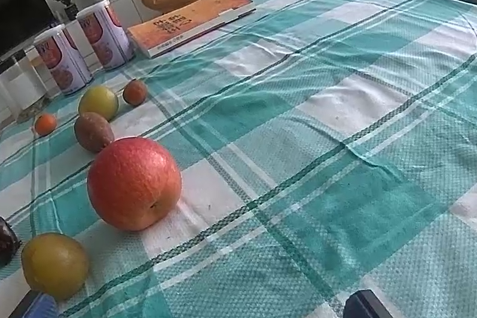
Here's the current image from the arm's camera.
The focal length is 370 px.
Seen from the camera, in which direction would pushing the book sideways first bring it nearer to the green-yellow fruit at (97, 98): right or left?
left

A tight bounding box around the green-yellow fruit at (97, 98) must grow to also include the book. Which side edge has to be pushed outward, the right or left one?
right

Turn the image upside down: which of the green-yellow fruit at (97, 98) or the apple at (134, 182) would now appear higher?
the apple

Under the convention that brightness falls off with distance from the lens in a depth image, which object shows up more brightly, the book or the apple?
the apple

Does hugging the left side of the frame give less or more clearance from the apple than hugging the right side?
less

If depth is the z coordinate along the optical axis, pointing away from the lens, is the depth of the apple lower than that of the green-yellow fruit at (97, 98)?
yes

